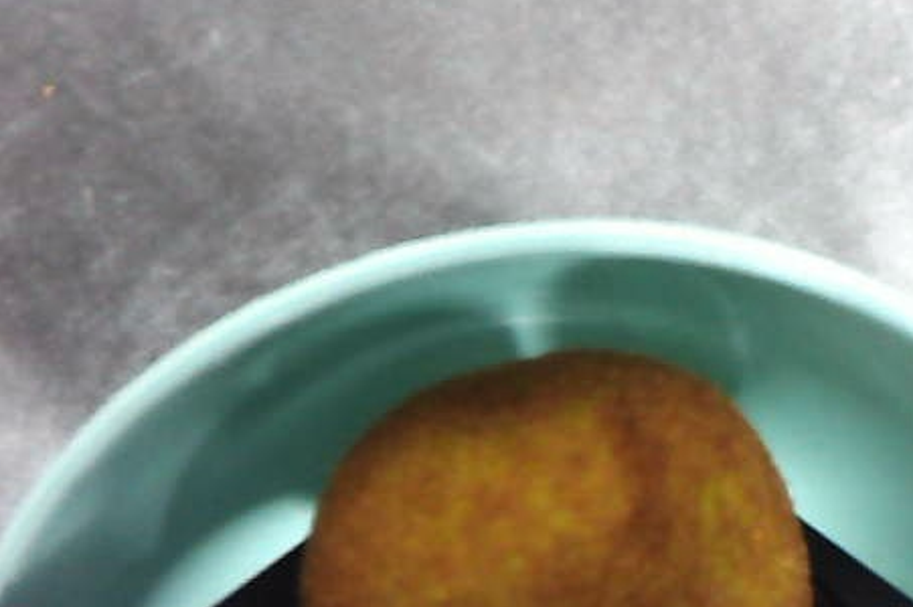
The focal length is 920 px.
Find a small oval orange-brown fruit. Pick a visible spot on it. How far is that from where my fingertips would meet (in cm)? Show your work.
Where the fingertips would meet: pixel (571, 536), depth ~ 12.3 cm
Small oval orange-brown fruit: pixel (555, 583), depth ~ 8.0 cm
Ahead = object depth - fingertip depth = 8.0 - 12.3 = -4.3 cm
Right of the fingertips ~ -0.2 cm
Down from the fingertips ~ -0.6 cm
Distance = sqrt(ahead**2 + right**2 + down**2) = sqrt((-4.3)**2 + (-0.2)**2 + (-0.6)**2) = 4.3 cm
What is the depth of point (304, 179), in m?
0.133
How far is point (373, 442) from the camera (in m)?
0.094
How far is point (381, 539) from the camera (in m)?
0.084
